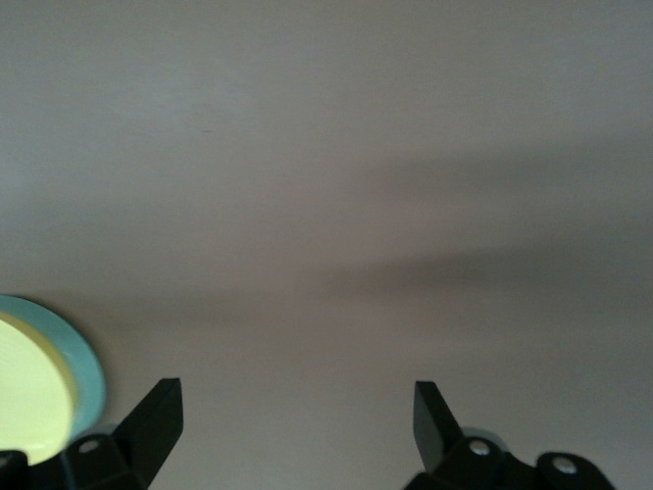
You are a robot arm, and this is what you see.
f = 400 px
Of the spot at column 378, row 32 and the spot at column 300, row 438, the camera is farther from the spot at column 300, row 438.
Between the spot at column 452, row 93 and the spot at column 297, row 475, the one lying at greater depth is the spot at column 297, row 475.
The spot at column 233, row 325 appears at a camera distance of 14.6in.
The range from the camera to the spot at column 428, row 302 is 13.7in.
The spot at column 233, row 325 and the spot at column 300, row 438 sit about 5.5in from each other.
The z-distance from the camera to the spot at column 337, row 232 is 13.2in.
